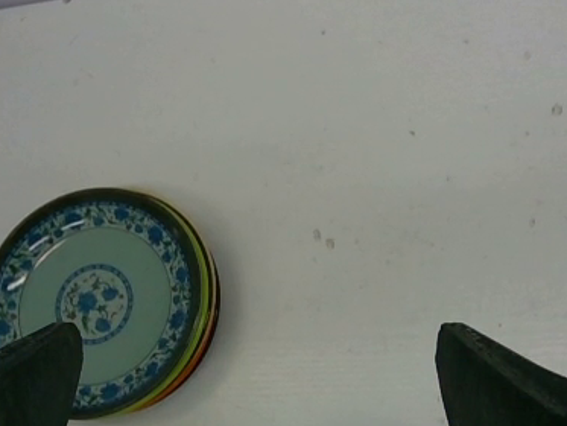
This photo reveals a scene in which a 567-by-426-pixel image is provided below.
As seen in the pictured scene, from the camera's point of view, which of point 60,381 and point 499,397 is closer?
point 499,397

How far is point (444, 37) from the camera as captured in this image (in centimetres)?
44.4

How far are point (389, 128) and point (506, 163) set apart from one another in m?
0.083

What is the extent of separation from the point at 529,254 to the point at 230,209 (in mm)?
205

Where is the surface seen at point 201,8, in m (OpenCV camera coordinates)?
(-0.066, -0.164, 0.494)

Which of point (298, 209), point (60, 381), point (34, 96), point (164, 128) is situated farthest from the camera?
point (34, 96)

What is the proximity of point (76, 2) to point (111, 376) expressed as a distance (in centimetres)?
33.2

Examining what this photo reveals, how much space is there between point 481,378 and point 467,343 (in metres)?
0.011

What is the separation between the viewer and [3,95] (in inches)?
19.90

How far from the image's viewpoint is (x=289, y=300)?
1.312 feet

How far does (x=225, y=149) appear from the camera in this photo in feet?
1.468

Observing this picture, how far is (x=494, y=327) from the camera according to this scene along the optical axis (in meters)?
0.369

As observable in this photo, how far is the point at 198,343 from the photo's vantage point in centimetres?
36.9

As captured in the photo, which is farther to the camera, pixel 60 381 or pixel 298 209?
pixel 298 209

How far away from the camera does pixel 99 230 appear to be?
0.399 metres

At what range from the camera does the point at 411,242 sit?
0.397 metres

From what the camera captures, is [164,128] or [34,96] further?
[34,96]

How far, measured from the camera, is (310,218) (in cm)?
41.7

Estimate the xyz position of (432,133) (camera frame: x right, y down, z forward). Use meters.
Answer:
(0.104, -0.055, 0.421)

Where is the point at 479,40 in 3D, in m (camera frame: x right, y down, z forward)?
(0.140, -0.123, 0.438)

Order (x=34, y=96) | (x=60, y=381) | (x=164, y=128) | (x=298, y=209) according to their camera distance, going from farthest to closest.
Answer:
(x=34, y=96)
(x=164, y=128)
(x=298, y=209)
(x=60, y=381)

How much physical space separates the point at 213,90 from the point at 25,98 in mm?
164

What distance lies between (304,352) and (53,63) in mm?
322
